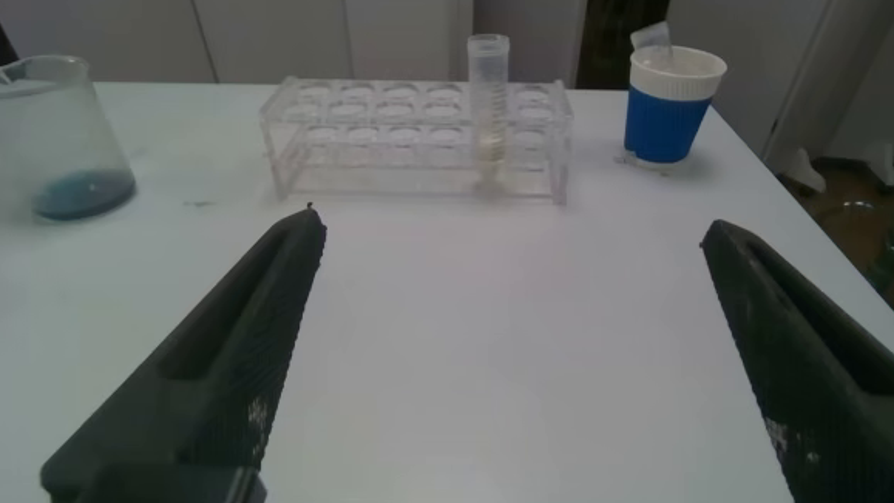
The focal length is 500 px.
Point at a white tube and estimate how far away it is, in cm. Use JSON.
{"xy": [488, 108], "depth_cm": 37.9}
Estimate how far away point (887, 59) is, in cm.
160.2
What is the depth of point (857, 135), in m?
1.769
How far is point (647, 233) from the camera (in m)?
0.385
